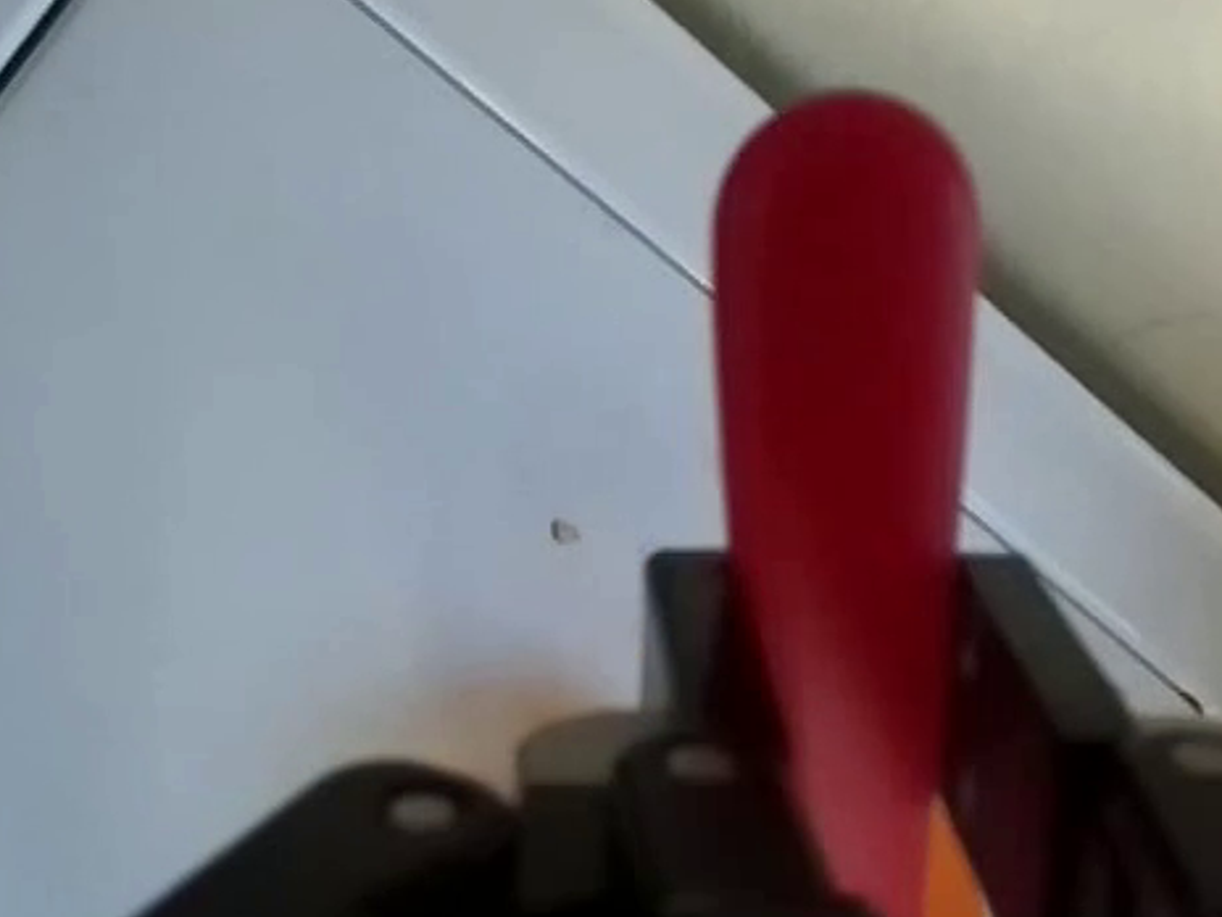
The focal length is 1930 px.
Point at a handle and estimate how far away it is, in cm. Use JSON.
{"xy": [846, 367], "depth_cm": 15.4}
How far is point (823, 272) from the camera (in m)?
0.153
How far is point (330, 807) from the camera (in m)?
0.121
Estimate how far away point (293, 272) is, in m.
0.475
